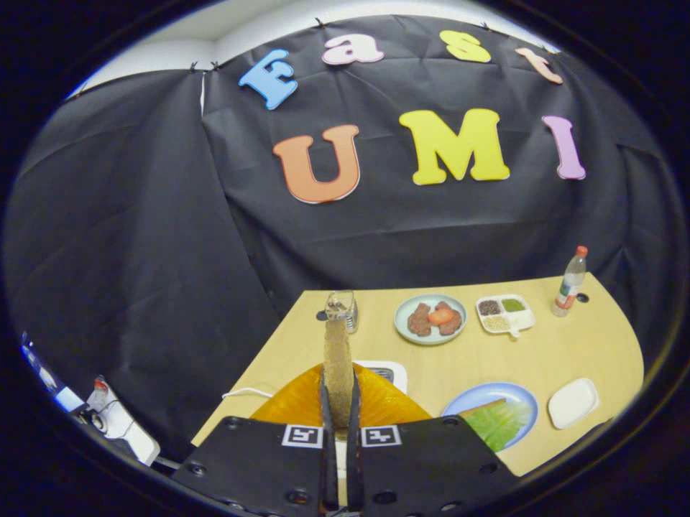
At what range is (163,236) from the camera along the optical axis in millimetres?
608

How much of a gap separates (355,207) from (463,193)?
1.286 feet

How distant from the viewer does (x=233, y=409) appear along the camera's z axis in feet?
1.263

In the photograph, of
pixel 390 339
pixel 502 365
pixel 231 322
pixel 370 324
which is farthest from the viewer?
pixel 231 322

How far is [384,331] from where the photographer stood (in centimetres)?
60.1

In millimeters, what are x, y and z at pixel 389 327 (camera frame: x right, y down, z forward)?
(125, 219, 612)

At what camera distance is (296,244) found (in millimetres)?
902

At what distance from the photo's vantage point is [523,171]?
0.580 m

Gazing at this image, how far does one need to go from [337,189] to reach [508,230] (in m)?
0.662

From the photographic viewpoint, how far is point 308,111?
67.0 cm

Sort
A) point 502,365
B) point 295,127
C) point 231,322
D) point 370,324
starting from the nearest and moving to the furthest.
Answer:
1. point 502,365
2. point 370,324
3. point 295,127
4. point 231,322

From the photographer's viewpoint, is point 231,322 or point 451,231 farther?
point 231,322

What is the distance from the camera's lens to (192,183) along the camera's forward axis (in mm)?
676

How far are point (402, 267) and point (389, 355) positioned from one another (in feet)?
1.443

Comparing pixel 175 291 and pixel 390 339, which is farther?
pixel 175 291

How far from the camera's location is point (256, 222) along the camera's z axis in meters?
0.884

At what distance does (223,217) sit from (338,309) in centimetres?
61.4

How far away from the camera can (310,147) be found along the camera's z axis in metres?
0.738

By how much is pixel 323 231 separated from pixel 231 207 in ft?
1.308

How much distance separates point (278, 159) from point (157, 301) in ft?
2.434

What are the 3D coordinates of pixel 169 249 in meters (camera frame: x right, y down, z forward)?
(-0.609, -0.040, 0.635)

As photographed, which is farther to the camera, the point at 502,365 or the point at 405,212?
the point at 405,212

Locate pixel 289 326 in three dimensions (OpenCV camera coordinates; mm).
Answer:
(-177, 246, 692)
